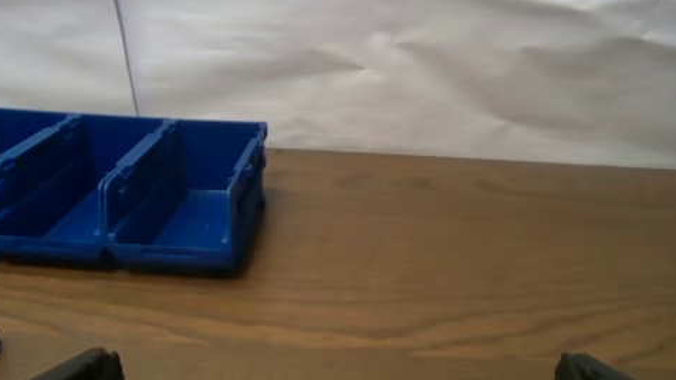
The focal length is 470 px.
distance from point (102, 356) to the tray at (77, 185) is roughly 43.8 cm
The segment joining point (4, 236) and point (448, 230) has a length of 38.2 cm.
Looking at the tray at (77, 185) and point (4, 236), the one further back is the tray at (77, 185).
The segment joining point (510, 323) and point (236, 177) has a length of 24.0 cm.
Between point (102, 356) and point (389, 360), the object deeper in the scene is point (389, 360).
